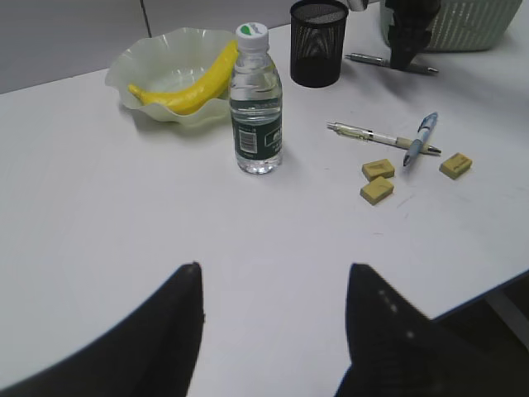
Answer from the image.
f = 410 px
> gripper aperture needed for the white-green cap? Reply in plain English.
From the image, the width of the white-green cap is estimated at 3.0 centimeters.
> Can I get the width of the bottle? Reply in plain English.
The real-world width of the bottle is close to 5.4 centimeters.
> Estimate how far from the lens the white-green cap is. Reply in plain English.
The distance from the camera to the white-green cap comes out to 38.4 centimeters.
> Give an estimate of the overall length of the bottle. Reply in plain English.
Tip to tip, the bottle measures about 16.9 centimeters.
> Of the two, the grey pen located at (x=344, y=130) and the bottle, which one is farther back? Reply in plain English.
Of the grey pen located at (x=344, y=130) and the bottle, the more remote from the camera is the grey pen.
